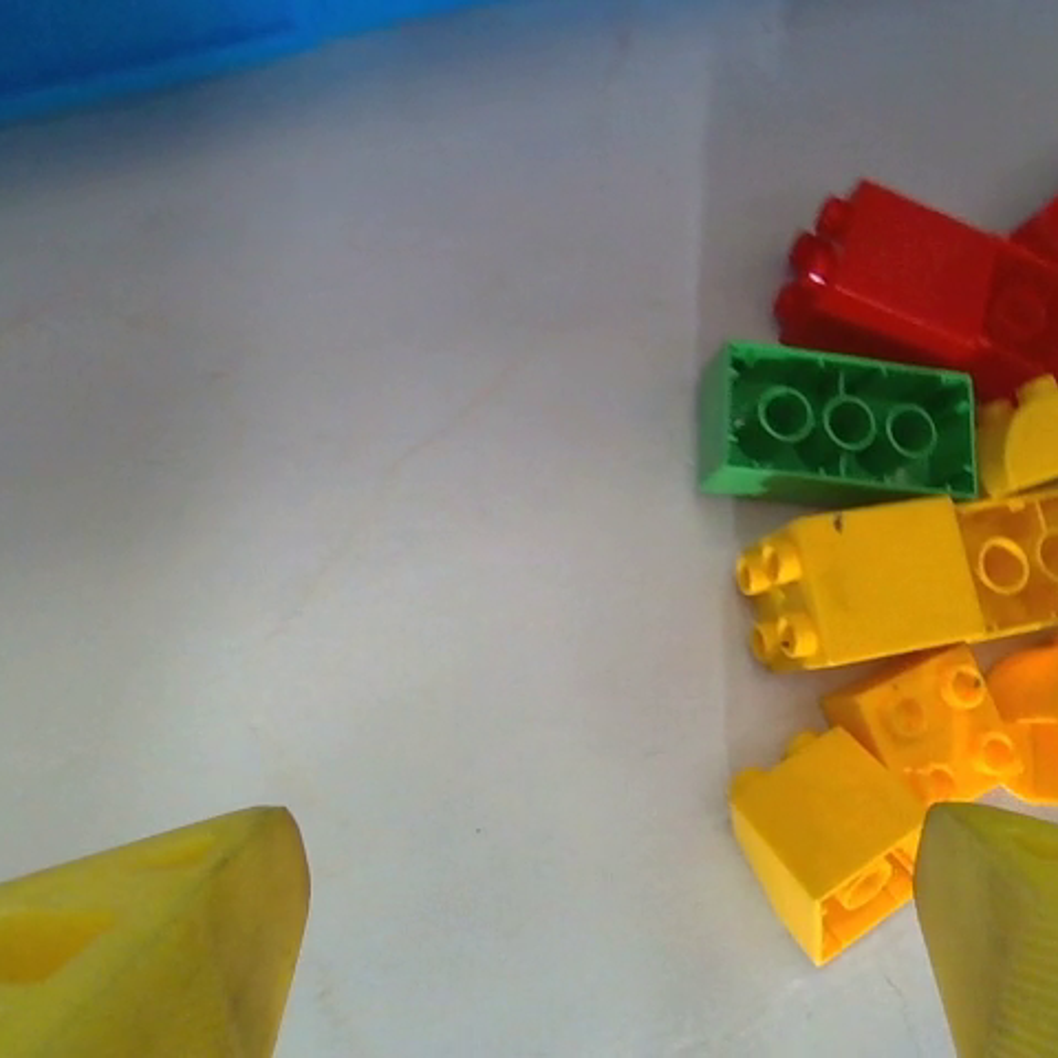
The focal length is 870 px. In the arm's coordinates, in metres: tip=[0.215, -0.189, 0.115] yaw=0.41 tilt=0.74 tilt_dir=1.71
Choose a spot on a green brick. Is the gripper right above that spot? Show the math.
Green brick: at (840, 419)
Spot straight below the gripper: (502, 805)
Offset right in the image ≈ 0.078 m
Offset up in the image ≈ 0.088 m
Image right, in the arm's axes = (cos(yaw), sin(yaw)) = (cos(0.41), sin(0.41)) = (0.917, 0.399)
Image up, in the arm's axes = (-sin(yaw), cos(yaw)) = (-0.399, 0.917)
Move = offset right × image right + offset up × image up = 0.078 × (0.917, 0.399) + 0.088 × (-0.399, 0.917) = (0.036, 0.112) m
Target = tip + move = (0.215, -0.189) + (0.036, 0.112) = (0.251, -0.077) m
Length of the move = √(0.036² + 0.112²) = 0.118 m
Lined up (within 0.02 m)? 0.118 ≥ 0.02, so no
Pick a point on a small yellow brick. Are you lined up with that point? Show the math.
Small yellow brick: at (840, 838)
Spot straight below the gripper: (502, 805)
Offset right in the image ≈ 0.067 m
Offset up in the image ≈ -0.007 m
Image right, in the arm's axes = (cos(yaw), sin(yaw)) = (cos(0.41), sin(0.41)) = (0.917, 0.399)
Image up, in the arm's axes = (-sin(yaw), cos(yaw)) = (-0.399, 0.917)
Move = offset right × image right + offset up × image up = 0.067 × (0.917, 0.399) + (-0.007) × (-0.399, 0.917) = (0.064, 0.020) m
Target = tip + move = (0.215, -0.189) + (0.064, 0.020) = (0.279, -0.169) m
Length of the move = √(0.064² + 0.020²) = 0.067 m
Lined up (within 0.02 m)? 0.067 ≥ 0.02, so no
